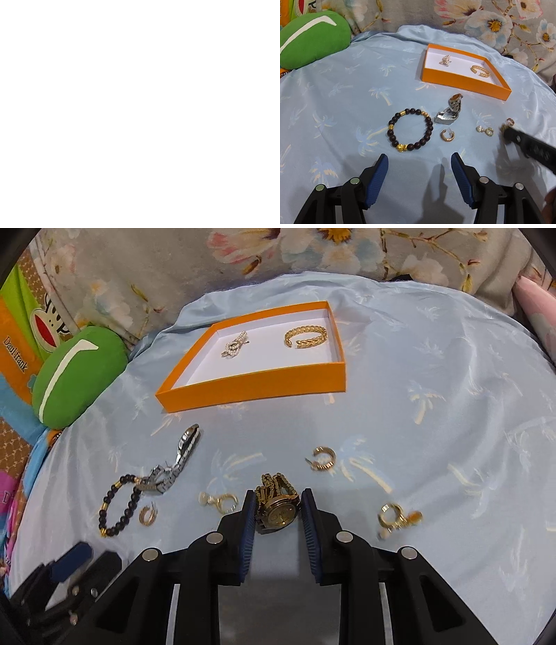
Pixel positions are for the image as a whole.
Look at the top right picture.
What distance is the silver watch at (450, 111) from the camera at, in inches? Close to 7.4 in.
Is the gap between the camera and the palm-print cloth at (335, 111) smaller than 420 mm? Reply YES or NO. YES
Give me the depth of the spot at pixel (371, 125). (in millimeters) Its depth is about 161 mm.
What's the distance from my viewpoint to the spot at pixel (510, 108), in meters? Approximately 0.238 m.
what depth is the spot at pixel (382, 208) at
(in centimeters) 9.1 cm from the camera.
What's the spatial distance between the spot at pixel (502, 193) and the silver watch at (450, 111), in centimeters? roughly 14.0 cm
